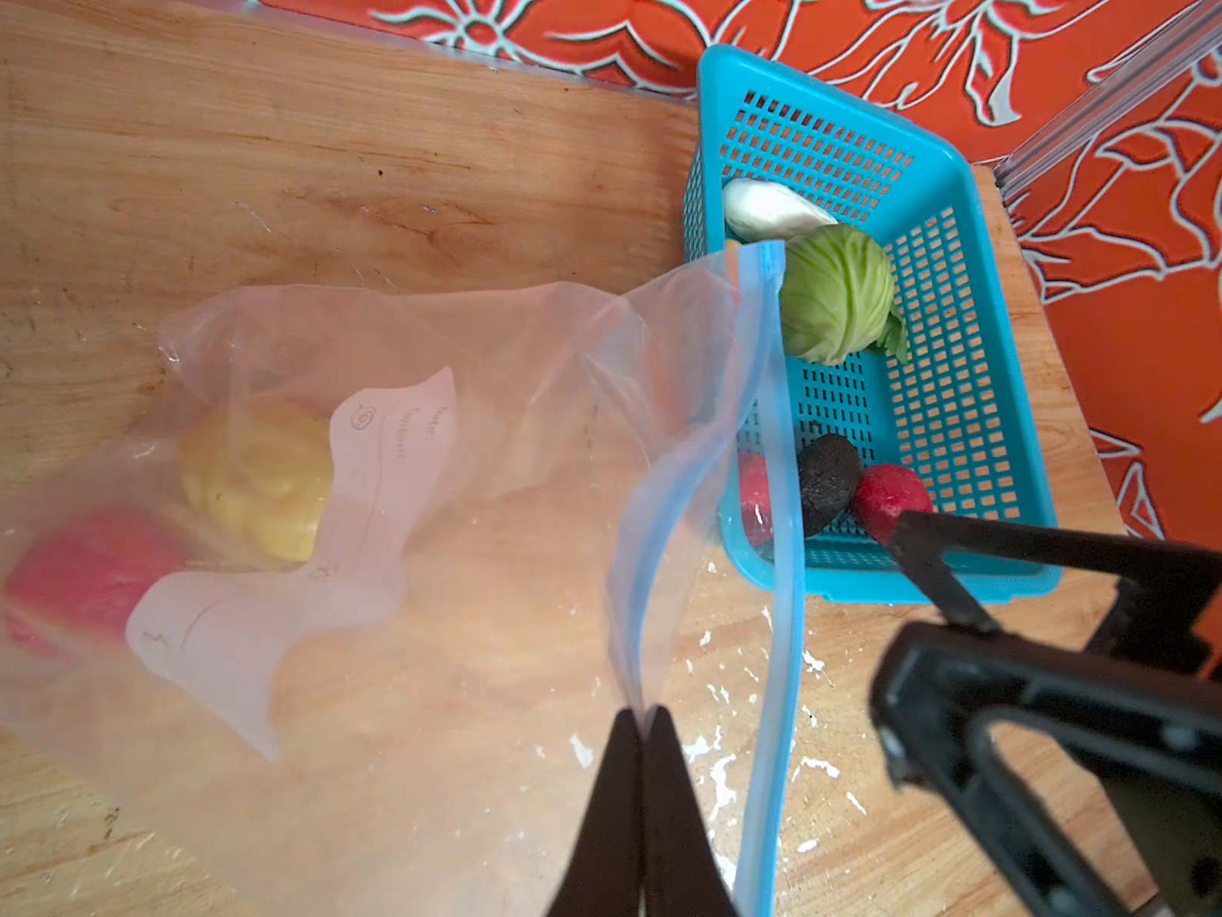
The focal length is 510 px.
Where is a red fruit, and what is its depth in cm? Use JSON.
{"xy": [82, 571], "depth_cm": 24.5}
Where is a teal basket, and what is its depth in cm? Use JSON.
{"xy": [1005, 398], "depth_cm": 38.6}
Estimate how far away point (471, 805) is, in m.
0.277
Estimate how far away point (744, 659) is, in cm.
35.8
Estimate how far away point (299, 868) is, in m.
0.246
